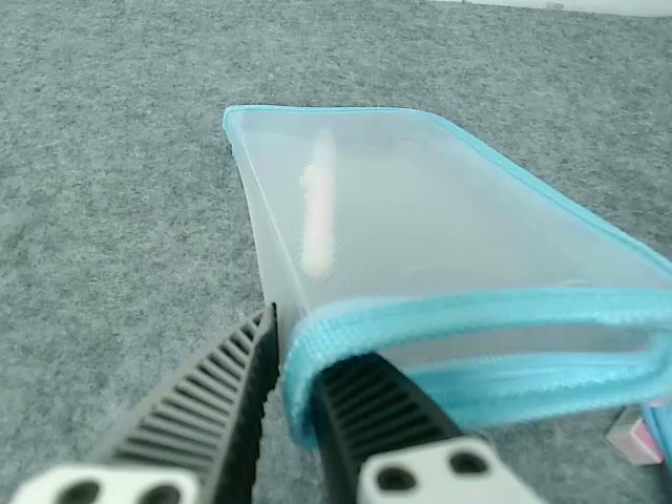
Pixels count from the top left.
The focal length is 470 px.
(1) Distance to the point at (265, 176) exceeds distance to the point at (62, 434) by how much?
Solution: 47 mm
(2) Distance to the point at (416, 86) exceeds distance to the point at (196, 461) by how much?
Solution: 221 mm
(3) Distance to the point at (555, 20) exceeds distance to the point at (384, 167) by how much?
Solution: 87 mm
